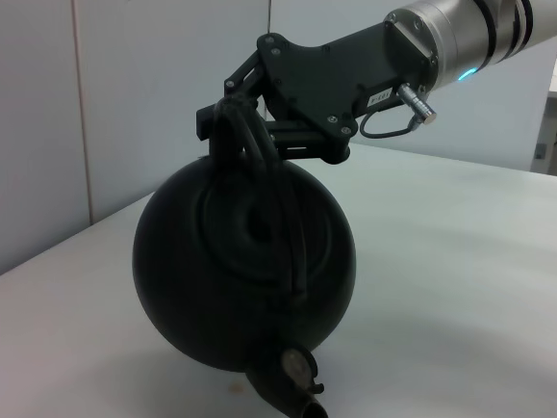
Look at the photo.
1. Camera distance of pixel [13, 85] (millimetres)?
475 millimetres from the camera.
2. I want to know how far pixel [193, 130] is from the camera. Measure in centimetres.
Pixel [193, 130] sits about 73.8 centimetres away.
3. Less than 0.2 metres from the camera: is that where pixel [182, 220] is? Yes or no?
No.
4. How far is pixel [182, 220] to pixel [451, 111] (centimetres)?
It's about 60.9 centimetres.
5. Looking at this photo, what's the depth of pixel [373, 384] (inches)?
Estimated at 15.4 inches.
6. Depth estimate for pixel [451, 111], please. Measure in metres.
It's 0.817 metres away.
